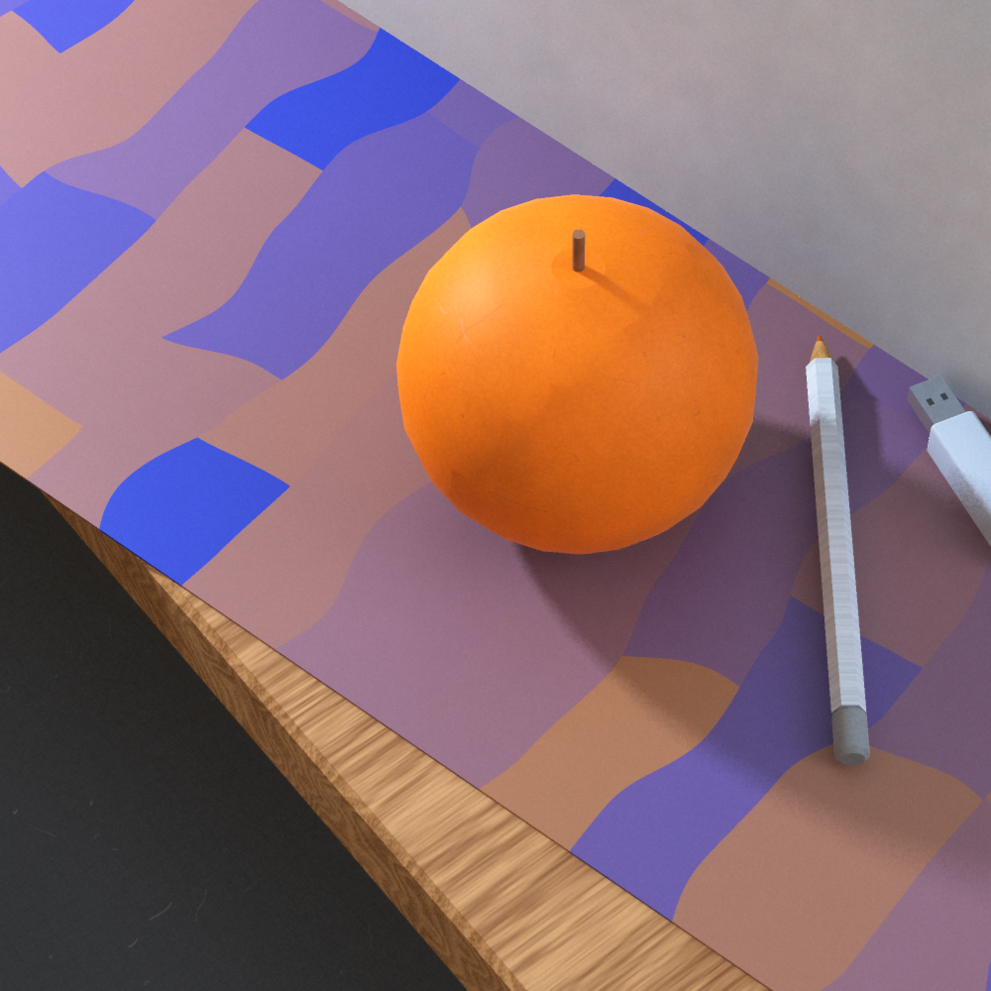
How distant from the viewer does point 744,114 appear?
592 mm

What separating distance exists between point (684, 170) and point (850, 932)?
7.39 inches

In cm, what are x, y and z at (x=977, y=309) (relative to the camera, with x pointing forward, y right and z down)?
(57.9, 10.4, -4.0)

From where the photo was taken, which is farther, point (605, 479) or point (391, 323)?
point (391, 323)

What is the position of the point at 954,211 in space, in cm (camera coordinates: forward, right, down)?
(56.3, 9.6, -5.9)

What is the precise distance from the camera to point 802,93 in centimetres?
57.3

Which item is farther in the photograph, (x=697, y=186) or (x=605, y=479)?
(x=697, y=186)

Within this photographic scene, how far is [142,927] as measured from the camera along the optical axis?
4.793ft

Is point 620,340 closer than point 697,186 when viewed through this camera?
Yes

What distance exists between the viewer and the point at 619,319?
1.749 feet

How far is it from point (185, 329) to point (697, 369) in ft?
0.459

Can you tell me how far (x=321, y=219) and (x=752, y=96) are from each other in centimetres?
11.3

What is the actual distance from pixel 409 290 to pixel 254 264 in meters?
0.038

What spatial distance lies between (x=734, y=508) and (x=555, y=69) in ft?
0.388

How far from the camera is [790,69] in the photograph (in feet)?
1.873

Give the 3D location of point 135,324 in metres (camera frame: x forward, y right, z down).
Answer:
(0.622, -0.083, -0.039)

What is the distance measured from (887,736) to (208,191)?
213mm

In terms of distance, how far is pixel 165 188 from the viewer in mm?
646

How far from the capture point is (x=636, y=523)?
0.549 metres

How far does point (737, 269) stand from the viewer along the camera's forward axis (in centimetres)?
62.8

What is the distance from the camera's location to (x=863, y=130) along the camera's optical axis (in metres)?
0.567
